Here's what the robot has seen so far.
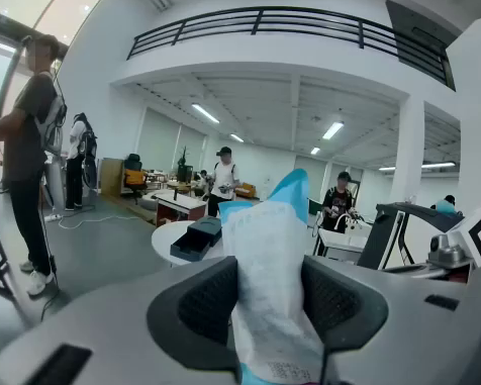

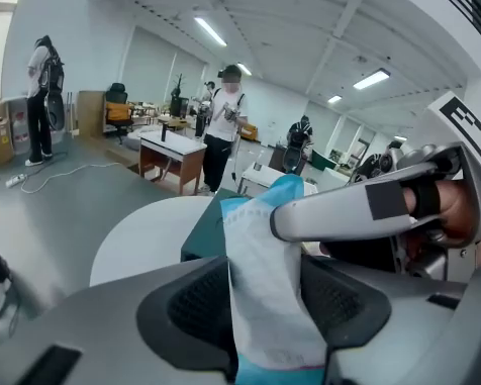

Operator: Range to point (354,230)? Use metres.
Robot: 0.07 meters
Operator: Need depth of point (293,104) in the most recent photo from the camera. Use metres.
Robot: 5.11 meters
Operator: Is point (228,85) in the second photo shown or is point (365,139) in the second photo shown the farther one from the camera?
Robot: Point (365,139) in the second photo shown
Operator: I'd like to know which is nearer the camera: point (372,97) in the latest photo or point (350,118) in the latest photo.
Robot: Point (372,97) in the latest photo
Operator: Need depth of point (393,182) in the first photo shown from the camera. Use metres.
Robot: 1.38 meters
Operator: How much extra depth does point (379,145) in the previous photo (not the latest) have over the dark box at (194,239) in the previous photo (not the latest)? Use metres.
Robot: 2.65 meters
